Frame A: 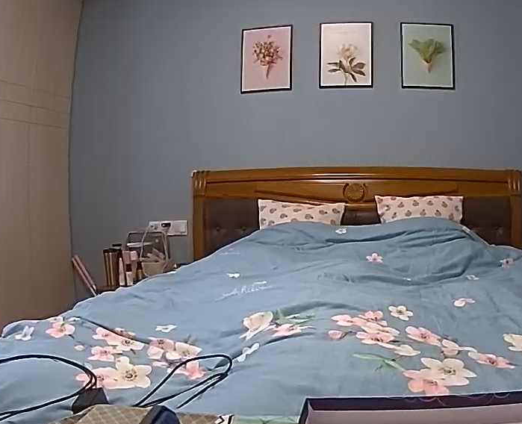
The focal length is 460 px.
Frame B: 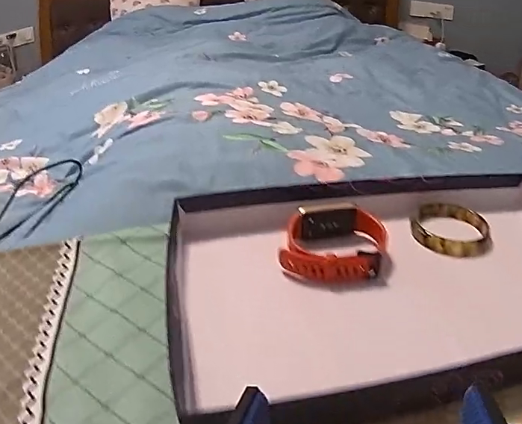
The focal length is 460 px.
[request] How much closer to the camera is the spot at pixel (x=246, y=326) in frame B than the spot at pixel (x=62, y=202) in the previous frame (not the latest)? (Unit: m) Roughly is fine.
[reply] 2.6 meters
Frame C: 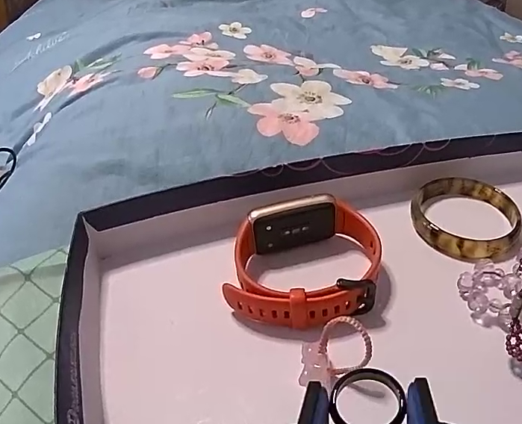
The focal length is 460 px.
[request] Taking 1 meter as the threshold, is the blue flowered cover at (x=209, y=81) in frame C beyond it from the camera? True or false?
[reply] false
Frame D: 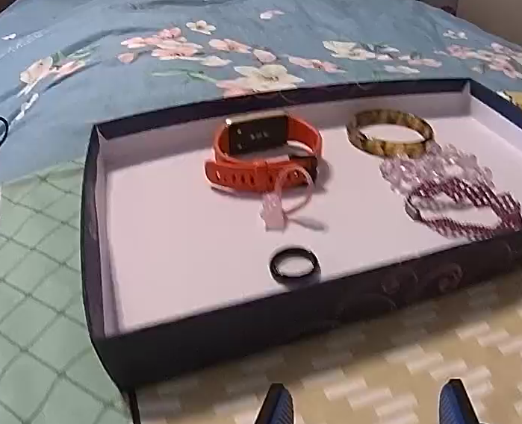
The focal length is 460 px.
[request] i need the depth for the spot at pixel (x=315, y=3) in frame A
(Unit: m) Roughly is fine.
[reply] approx. 2.5 meters
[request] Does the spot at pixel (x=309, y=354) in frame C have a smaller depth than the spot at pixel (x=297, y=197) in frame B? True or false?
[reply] true
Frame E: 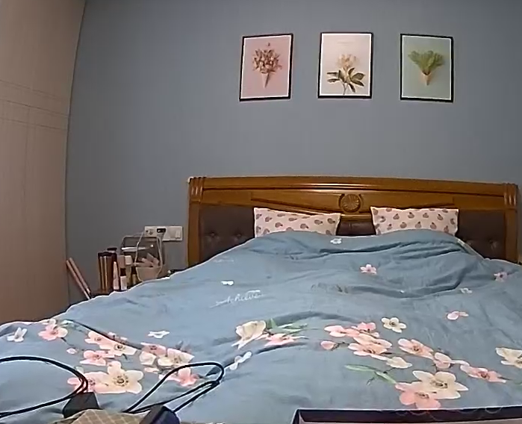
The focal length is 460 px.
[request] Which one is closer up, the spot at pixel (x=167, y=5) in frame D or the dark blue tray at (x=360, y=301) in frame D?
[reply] the dark blue tray at (x=360, y=301) in frame D
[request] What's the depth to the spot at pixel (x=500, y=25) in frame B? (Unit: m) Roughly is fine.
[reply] approx. 2.3 meters
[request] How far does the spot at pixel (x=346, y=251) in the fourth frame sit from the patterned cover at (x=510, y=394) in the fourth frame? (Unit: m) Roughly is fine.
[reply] approx. 0.1 meters
